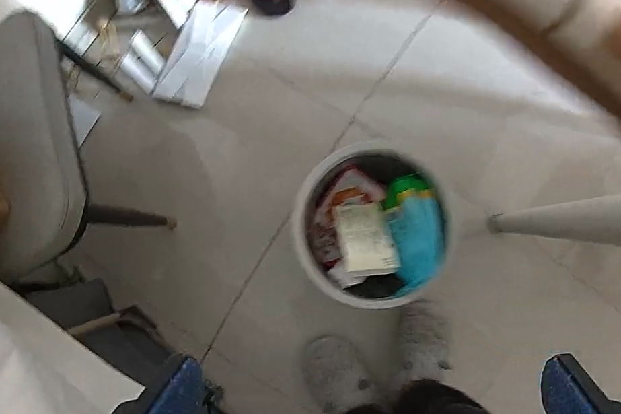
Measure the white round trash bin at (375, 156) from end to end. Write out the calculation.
Physical span ≈ 24.9 cm
Edge pixels: (349, 146), (391, 308)
Span in the image = √((391 − 349)² + (308 − 146)²) = 167 px
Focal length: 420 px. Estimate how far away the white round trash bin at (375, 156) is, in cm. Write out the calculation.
Depth = focal length × physical span ÷ span in the image = 420 × 24.9 ÷ 167 = 62.6 cm
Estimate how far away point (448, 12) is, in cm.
91.2
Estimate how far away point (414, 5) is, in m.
0.90
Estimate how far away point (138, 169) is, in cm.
82.1
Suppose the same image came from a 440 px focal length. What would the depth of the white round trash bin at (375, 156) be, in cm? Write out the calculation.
Depth = focal length × physical span ÷ span in the image = 440 × 24.9 ÷ 167 = 65.6 cm
